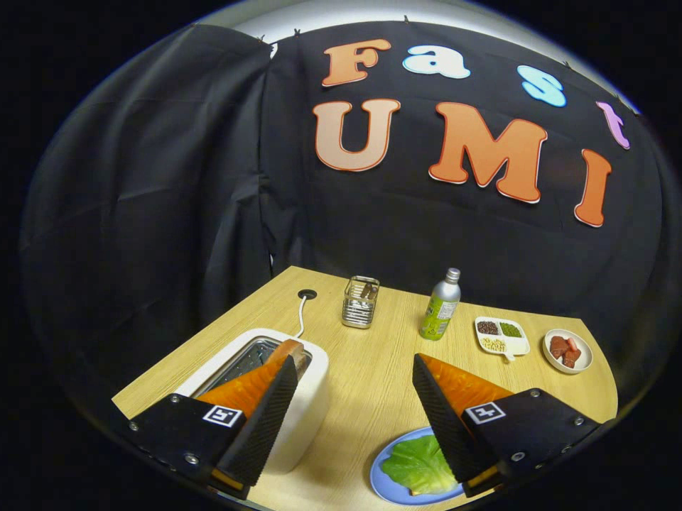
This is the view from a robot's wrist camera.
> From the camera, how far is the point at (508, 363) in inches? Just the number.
14.9
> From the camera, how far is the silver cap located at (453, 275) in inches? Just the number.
16.8
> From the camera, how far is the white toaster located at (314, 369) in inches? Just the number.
8.3
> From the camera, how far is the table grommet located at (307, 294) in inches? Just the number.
25.0
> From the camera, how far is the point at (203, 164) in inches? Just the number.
25.0
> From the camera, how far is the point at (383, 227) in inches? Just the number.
30.3
